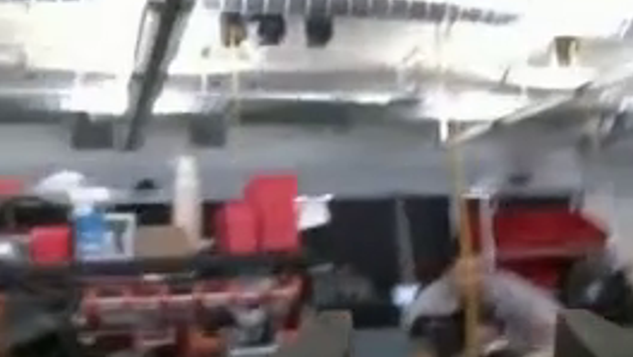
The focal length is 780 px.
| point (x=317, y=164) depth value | 210.3 in |
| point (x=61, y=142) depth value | 198.6 in |
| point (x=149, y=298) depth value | 91.8 in |
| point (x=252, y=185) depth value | 98.0 in |
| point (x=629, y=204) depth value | 212.3 in |
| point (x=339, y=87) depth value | 205.8 in |
